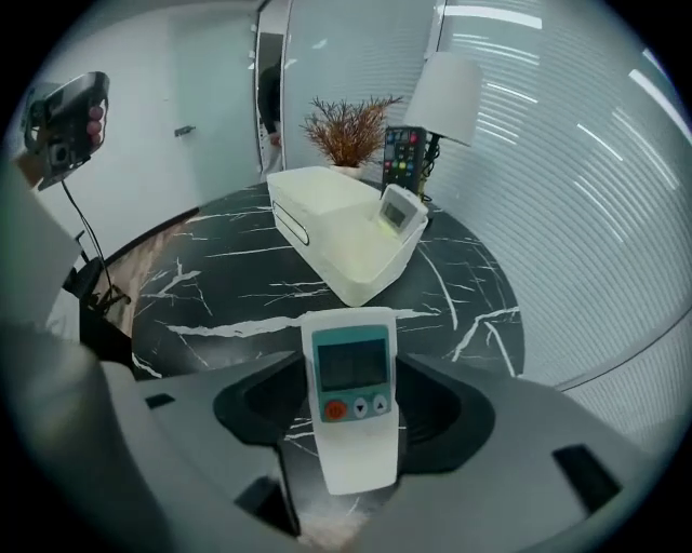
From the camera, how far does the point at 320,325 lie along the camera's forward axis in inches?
3.43

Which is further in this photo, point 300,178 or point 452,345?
point 300,178

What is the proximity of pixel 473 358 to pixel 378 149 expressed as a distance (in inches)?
18.14

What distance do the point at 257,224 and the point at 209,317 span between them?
21.6cm

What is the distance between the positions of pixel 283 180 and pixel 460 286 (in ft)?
1.14

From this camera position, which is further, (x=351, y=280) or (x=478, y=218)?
(x=478, y=218)

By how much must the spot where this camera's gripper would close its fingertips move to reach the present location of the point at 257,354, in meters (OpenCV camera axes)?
(-0.097, 0.038, 0.055)

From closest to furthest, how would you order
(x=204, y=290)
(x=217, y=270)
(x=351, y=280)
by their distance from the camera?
(x=351, y=280), (x=204, y=290), (x=217, y=270)

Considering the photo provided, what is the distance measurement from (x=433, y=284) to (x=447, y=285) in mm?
29

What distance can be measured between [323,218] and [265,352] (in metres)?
0.17

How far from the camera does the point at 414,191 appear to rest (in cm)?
16.7

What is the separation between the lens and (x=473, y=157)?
0.33 metres

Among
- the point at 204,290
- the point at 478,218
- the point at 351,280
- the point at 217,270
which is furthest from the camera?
the point at 478,218

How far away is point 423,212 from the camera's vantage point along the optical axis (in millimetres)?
154

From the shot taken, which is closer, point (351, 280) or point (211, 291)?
point (351, 280)

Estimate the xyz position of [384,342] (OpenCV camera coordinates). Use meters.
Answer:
(0.020, 0.039, 0.089)

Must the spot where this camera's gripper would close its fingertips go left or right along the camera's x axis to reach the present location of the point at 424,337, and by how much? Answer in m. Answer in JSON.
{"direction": "right", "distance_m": 0.105}

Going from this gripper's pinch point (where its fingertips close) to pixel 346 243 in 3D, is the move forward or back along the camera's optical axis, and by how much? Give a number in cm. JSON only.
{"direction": "forward", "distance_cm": 8.6}

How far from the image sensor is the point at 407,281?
254mm

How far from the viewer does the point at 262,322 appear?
0.614ft

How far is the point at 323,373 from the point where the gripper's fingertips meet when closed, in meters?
0.02

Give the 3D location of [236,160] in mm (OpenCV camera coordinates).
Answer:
(-1313, -1337, 1444)

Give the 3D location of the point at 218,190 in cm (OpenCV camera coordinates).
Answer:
(-156.0, -101.5, 152.4)

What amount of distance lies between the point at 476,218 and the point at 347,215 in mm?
464

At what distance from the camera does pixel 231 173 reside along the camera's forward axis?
150.7 centimetres

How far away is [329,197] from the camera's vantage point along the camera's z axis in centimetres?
19.9

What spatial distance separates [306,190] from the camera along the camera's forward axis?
0.21 m
